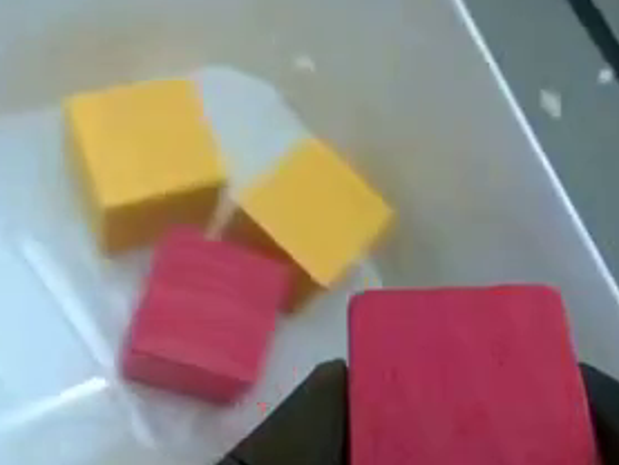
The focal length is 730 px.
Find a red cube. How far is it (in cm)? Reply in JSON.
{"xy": [468, 412], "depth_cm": 8.5}
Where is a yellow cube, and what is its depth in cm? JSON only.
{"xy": [146, 155], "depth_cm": 16.5}
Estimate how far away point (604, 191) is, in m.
1.42
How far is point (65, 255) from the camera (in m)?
0.18
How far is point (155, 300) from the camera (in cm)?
15.5
